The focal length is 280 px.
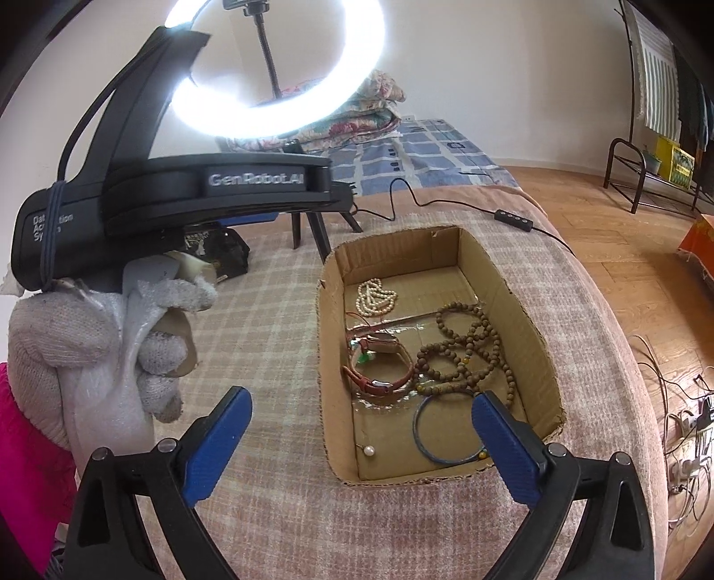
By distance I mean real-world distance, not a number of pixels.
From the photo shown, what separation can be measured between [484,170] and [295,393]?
68.0 cm

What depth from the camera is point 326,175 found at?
0.10 m

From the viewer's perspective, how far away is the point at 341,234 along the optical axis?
458 millimetres

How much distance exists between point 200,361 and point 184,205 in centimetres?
32.0

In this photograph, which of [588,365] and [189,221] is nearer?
[189,221]

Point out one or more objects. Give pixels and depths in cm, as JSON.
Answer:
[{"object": "watch", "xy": [379, 370], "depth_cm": 26.2}, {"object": "checked blanket", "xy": [268, 321], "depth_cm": 34.6}]

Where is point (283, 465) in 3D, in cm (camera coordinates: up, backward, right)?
(-14.2, -21.7, -7.0)

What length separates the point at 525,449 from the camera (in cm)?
6.6

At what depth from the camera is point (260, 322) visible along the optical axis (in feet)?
1.14

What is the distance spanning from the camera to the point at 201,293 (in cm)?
10.8

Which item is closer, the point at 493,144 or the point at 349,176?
the point at 349,176

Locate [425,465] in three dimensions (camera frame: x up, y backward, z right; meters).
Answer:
(-0.125, -0.192, 0.054)

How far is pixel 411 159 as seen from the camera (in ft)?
2.34

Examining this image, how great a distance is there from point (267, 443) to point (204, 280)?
0.19 metres

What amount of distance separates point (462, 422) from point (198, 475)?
20.6 cm

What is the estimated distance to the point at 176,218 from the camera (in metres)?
0.07

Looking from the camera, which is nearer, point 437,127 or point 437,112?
point 437,127

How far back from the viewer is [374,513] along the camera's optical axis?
17.7 centimetres
